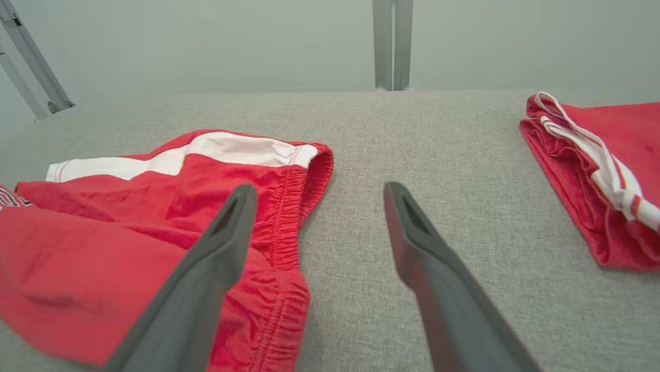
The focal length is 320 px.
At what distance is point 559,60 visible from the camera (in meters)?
0.615

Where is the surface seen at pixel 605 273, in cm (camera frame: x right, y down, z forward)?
(15.9, 5.0, 19.4)

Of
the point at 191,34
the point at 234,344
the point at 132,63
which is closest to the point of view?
the point at 234,344

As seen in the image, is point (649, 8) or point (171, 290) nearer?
point (171, 290)

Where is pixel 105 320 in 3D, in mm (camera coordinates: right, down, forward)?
(-108, 66, 150)

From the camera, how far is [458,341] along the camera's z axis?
6.6cm

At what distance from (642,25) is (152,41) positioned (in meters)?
1.010

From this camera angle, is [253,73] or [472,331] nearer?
[472,331]

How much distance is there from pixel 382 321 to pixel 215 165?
17.0 cm

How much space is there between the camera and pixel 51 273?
167mm

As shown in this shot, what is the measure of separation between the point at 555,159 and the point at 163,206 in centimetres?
31.8

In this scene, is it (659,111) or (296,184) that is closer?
(296,184)

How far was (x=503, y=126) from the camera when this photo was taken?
0.320m

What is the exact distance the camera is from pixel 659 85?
23.79 inches

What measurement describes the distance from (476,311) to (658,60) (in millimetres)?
803

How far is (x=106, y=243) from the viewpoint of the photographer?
172 mm

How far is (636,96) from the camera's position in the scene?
0.352 metres

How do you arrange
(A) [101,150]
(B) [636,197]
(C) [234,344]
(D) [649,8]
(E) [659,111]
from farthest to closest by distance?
1. (D) [649,8]
2. (A) [101,150]
3. (E) [659,111]
4. (B) [636,197]
5. (C) [234,344]

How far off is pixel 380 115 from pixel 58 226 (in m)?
0.303

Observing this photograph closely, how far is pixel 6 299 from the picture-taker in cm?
18.2

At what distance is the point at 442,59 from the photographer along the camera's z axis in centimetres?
65.8

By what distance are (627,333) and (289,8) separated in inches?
27.24

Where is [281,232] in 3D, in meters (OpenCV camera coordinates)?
(-0.032, 0.031, 0.217)
